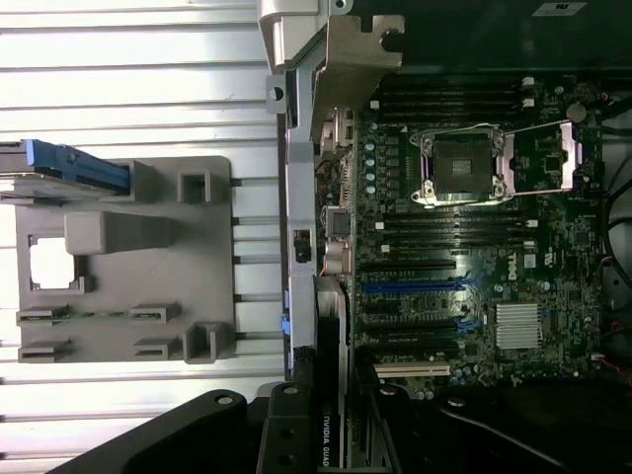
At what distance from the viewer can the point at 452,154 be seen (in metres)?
0.380

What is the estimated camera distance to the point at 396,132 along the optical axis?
14.97 inches

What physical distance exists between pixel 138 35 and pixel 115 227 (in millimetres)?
240

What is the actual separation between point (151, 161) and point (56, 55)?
0.148m

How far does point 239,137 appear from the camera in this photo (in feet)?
1.307

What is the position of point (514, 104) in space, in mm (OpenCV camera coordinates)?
(194, -134, 375)

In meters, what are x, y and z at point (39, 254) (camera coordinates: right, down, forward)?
(-0.271, 0.013, 0.379)

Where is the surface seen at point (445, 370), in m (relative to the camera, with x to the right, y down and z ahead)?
(0.126, 0.125, 0.374)

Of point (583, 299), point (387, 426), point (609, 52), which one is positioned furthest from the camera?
point (583, 299)

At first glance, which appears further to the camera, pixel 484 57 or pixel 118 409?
pixel 118 409

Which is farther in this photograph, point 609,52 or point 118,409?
point 118,409

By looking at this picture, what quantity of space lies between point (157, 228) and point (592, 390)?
43.9cm

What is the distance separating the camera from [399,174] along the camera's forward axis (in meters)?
0.380

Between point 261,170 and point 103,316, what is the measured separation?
21.3 centimetres

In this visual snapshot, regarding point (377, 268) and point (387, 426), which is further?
point (377, 268)

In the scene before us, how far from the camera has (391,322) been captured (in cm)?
38.6

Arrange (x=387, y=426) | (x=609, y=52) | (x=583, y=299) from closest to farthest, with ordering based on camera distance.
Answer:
(x=387, y=426), (x=609, y=52), (x=583, y=299)

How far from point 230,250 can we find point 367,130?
18.2 cm

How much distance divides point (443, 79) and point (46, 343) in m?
0.475

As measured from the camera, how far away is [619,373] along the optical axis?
1.239ft

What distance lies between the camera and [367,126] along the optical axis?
1.242ft

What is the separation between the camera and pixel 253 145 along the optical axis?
1.308ft

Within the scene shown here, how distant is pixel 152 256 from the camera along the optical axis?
397mm
